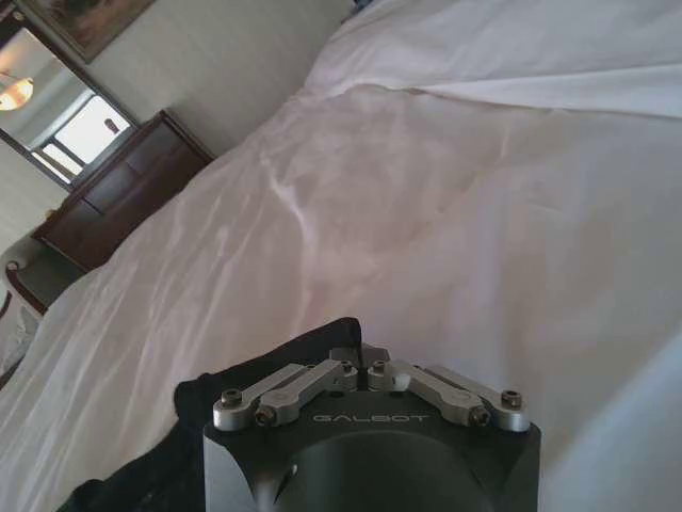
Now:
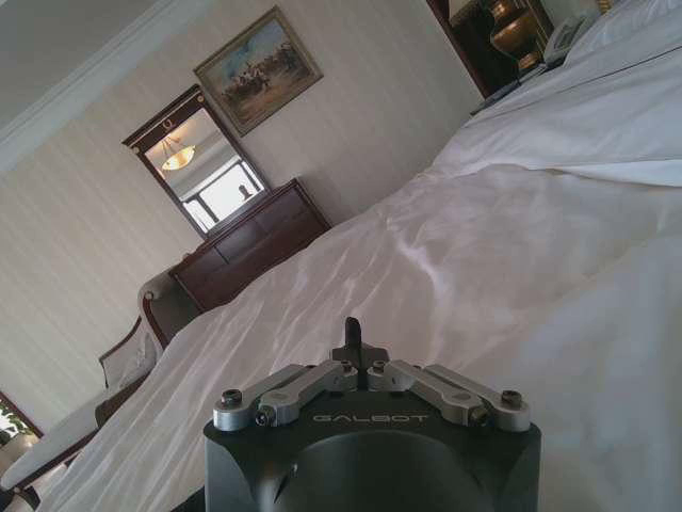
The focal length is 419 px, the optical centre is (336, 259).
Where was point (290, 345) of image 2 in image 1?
[164, 312]
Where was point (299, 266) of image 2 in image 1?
[175, 213]
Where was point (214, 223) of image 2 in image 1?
[80, 168]
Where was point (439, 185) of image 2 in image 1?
[311, 108]
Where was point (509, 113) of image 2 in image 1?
[371, 24]
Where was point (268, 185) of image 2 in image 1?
[132, 120]
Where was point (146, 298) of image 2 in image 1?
[9, 269]
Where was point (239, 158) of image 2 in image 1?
[91, 90]
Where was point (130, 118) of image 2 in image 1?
out of view
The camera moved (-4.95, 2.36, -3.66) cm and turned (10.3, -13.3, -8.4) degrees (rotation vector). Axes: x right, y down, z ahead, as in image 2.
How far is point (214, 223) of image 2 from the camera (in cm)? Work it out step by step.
In image 1: (80, 168)
Lens distortion: small
Without the rotation = (80, 168) rotated by (-10.3, 13.3, 8.4) degrees = (212, 225)
Shift in x = 212 - 214 = -2 px, too small to triangulate
Depth ~ 332.8 cm
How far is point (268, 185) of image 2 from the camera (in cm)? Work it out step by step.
In image 1: (132, 120)
Lens distortion: small
Without the rotation = (132, 120) rotated by (-10.3, 13.3, 8.4) degrees = (262, 189)
Shift in x = 262 - 268 = -6 px, too small to triangulate
Depth ~ 329.7 cm
